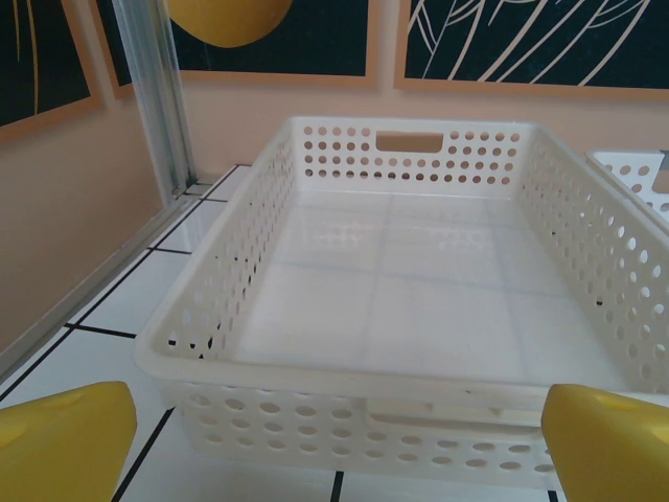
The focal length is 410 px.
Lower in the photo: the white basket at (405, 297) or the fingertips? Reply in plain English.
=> The fingertips are lower in the photo.
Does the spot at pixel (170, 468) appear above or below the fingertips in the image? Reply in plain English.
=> The spot at pixel (170, 468) appears below the fingertips in the image.
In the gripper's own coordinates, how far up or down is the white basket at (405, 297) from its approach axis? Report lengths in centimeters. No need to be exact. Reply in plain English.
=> The up/down offset of the white basket at (405, 297) from the tool axis, in the gripper's own frame, is 9 cm down.
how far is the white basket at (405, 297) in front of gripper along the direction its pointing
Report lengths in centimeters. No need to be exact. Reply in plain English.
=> The approach depth from the fingertips to the white basket at (405, 297) is about 19 cm.
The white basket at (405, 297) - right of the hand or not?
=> yes
